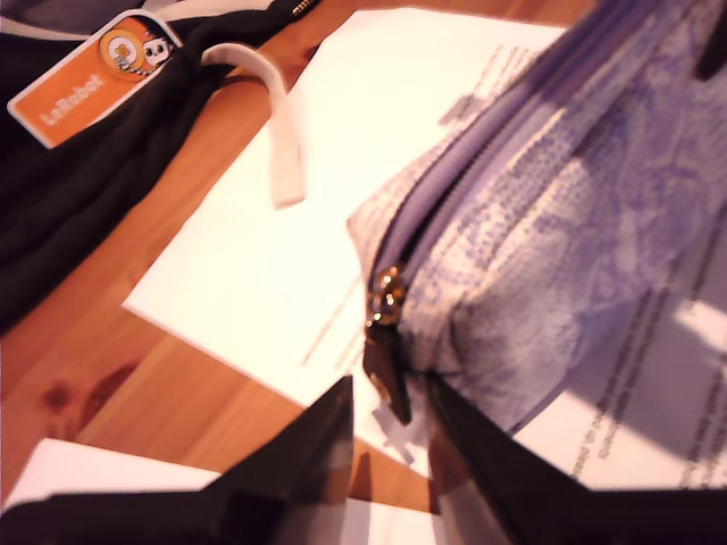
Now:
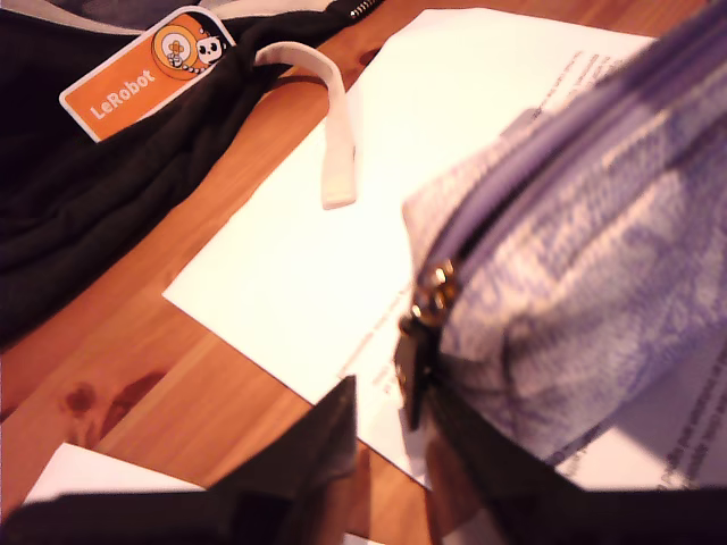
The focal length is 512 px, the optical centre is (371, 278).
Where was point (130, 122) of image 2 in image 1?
[81, 126]
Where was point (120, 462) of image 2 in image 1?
[101, 450]
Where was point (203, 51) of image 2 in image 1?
[150, 53]
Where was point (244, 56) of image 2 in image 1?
[191, 56]
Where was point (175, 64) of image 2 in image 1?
[122, 67]
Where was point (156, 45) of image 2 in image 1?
[102, 50]
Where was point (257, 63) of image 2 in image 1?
[204, 63]
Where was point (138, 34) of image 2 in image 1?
[83, 39]
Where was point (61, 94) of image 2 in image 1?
[10, 103]
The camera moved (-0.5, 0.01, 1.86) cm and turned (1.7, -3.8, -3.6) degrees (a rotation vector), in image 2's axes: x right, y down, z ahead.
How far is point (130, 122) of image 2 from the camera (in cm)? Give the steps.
Match in image 1: (81, 126)
Lens distortion: small
Corrected for the turn = (81, 126) rotated by (-1.7, 3.8, 3.6) degrees = (136, 131)
Parallax in y = 131 − 122 = 9 px, too small to triangulate
Depth ≈ 30.0 cm
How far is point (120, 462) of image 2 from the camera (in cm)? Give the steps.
Match in image 1: (101, 450)
Lens distortion: small
Corrected for the turn = (101, 450) rotated by (-1.7, 3.8, 3.6) degrees = (130, 445)
Parallax in y = 445 − 462 = -17 px
Pixels from centre = 445 − 278 = 167 px
Depth = (focal length × move down − pixels from centre × move ahead) / parallax = (512 × 0.01 − 167 × 1.86) / (-17) = (5.12 − 310.62) / (-17) = -305.5 / (-17) = 18.0 cm
